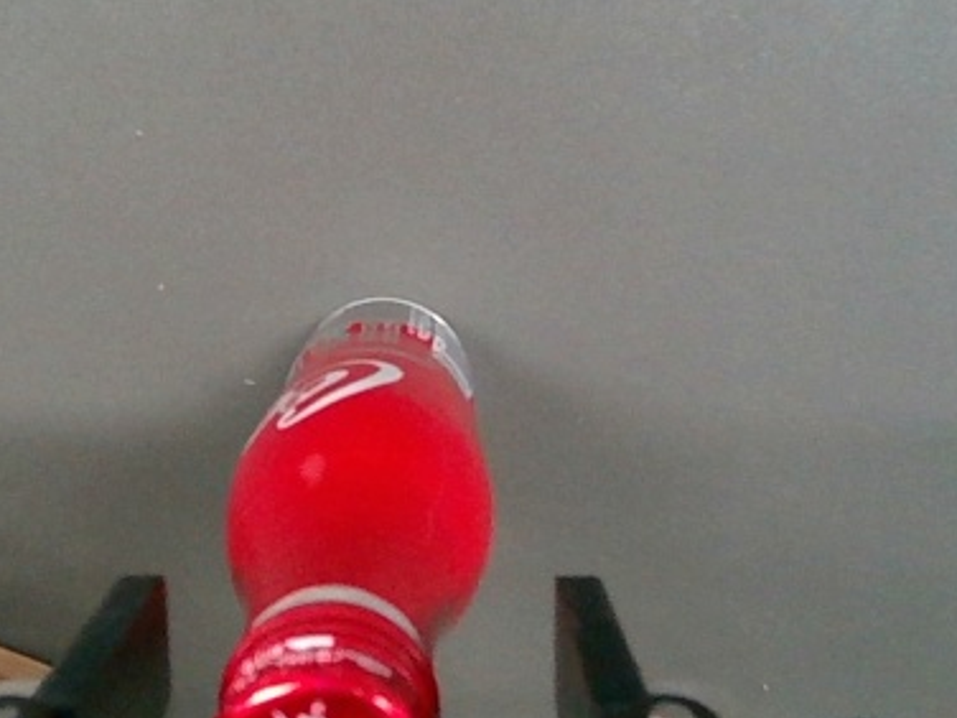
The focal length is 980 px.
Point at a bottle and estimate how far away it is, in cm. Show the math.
Position in the image: (360, 510)
Endpoints: (233, 572), (472, 594)
Size in the image = √((472 − 233)² + (594 − 572)²) = 240 px
Actual size ≈ 4.1 cm
Depth = focal length × actual size / size in the image = 980 × 4.1 / 240 = 16.7 cm
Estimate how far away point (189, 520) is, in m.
0.305
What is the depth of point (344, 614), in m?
0.126
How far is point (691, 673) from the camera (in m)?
0.315
